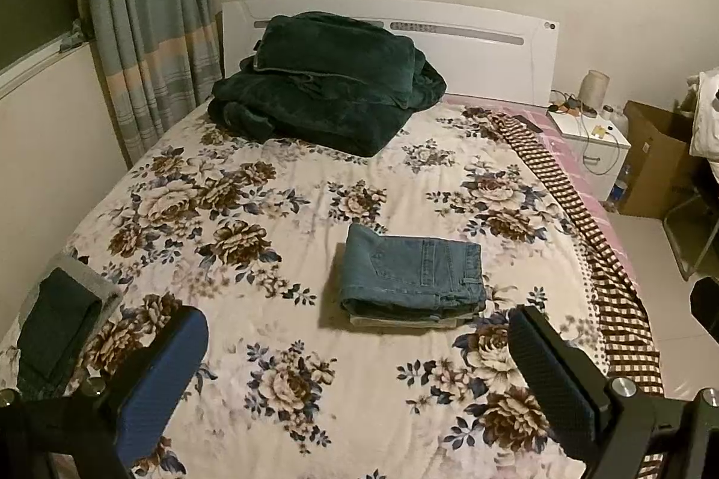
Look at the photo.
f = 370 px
In a list sorted by decreasing x-coordinate, would an object exactly at the image centre come after or before the dark folded garment located at <56, 330>? -> before
Suppose the dark folded garment located at <56, 330> gets nudged to the right in the picture; would it end up more centred? -> yes
